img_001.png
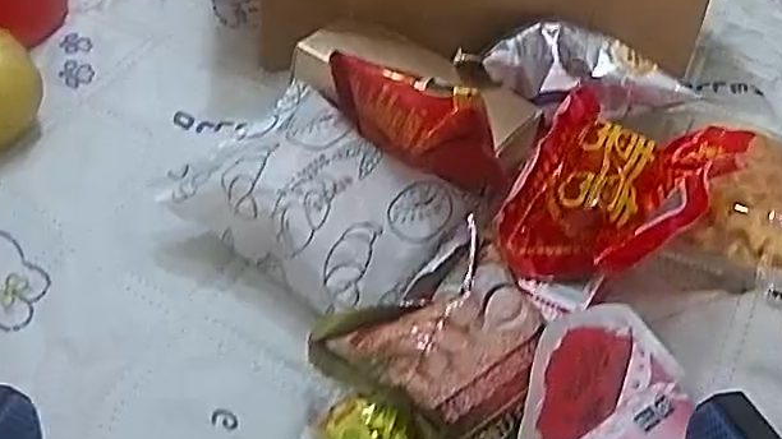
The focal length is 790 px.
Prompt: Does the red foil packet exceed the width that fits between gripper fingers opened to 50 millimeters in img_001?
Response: no

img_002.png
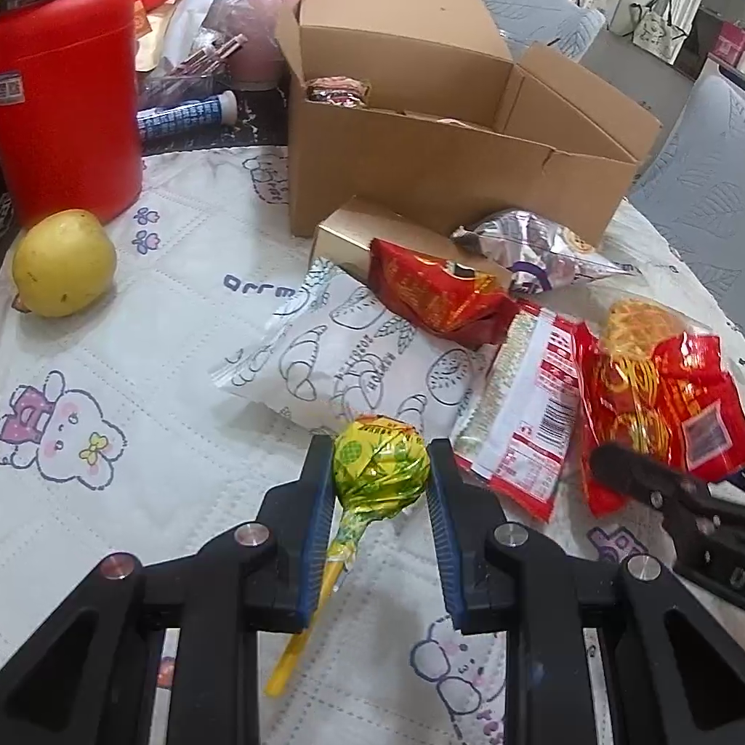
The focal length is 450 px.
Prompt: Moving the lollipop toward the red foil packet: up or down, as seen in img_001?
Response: up

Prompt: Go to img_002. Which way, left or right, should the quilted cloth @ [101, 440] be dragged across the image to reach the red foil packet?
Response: right

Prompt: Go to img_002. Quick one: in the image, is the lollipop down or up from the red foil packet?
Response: down

